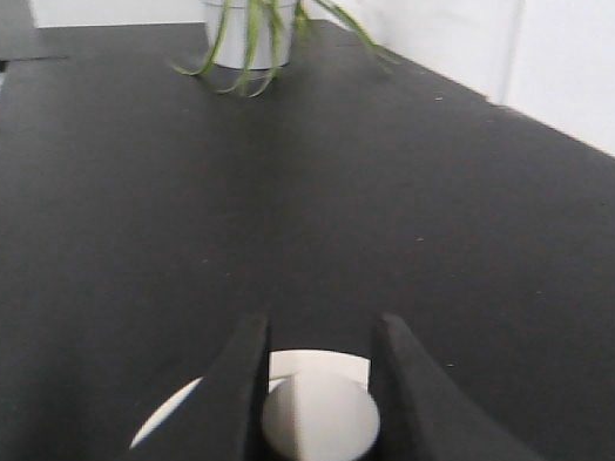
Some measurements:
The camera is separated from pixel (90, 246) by 20.6 inches.
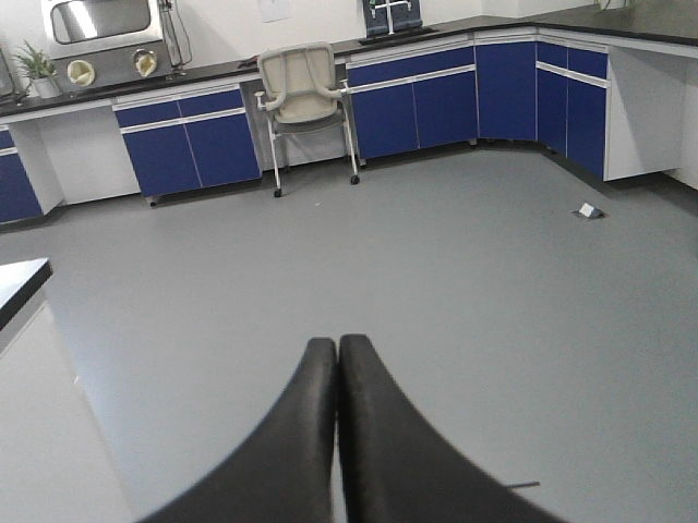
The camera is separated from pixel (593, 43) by 94.5 inches.
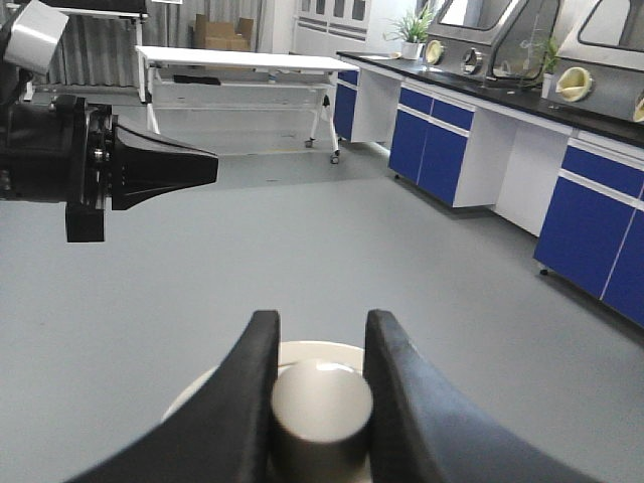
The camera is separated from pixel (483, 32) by 111.5 inches.
